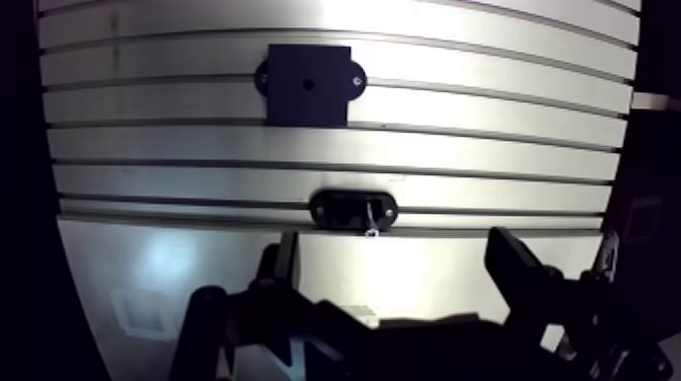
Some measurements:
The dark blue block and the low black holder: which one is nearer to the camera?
The dark blue block is nearer.

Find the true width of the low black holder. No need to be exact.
I'd put it at 0.05 m.

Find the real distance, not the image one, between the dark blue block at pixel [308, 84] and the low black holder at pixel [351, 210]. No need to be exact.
0.17 m or so.

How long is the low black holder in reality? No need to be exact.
Approximately 0.11 m.

